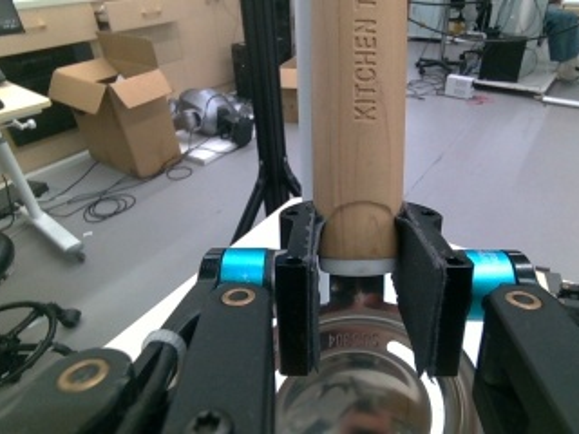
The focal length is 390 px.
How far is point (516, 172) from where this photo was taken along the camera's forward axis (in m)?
2.001

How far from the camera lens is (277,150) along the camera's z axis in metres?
1.408

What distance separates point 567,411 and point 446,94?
3485mm

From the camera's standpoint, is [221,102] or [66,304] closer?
[66,304]

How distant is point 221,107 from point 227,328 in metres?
2.530

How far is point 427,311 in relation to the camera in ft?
0.260

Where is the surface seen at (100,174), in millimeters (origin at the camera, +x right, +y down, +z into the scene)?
(-1055, -238, 2279)

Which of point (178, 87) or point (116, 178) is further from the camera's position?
point (178, 87)

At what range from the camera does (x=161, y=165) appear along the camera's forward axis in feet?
7.413

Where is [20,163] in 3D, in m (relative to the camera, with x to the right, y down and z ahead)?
(-1.491, -0.297, 2.290)

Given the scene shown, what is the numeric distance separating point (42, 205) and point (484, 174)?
7.406 feet

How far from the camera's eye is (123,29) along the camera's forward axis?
7.995 feet

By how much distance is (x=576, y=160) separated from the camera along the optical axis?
2073 mm

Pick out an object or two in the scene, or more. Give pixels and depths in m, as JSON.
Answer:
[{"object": "wooden handle", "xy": [359, 118], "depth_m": 0.095}]

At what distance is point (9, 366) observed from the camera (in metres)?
1.159

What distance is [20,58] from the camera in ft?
7.029

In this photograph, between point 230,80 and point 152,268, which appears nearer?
point 152,268

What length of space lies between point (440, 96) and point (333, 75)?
11.113 ft
